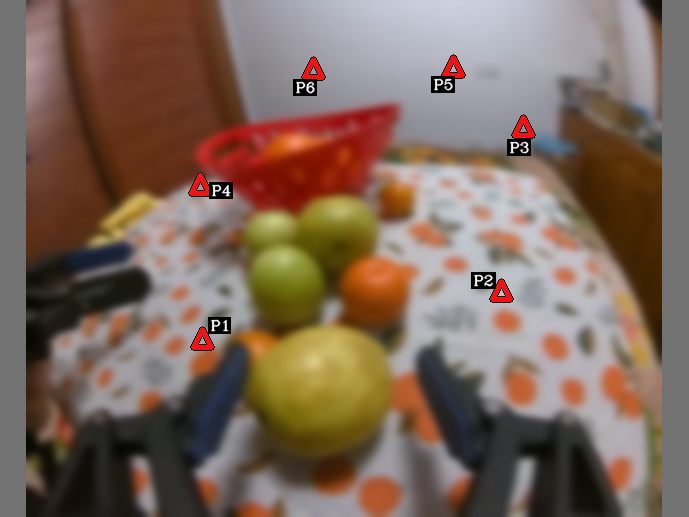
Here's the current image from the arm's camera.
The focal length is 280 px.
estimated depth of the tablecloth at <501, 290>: 186 millimetres
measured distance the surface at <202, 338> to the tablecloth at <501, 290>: 228 millimetres
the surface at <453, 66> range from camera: 1562 millimetres
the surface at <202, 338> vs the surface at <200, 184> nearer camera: The surface at <202, 338>
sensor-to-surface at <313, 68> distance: 1831 millimetres
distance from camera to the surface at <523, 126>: 1648 millimetres
